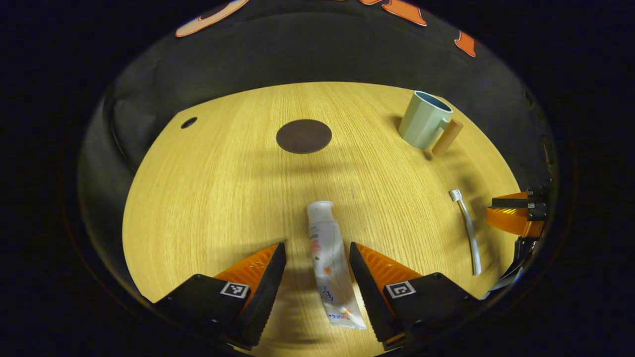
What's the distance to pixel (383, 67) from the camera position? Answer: Looking through the camera, pixel (383, 67) is about 35.5 cm away.
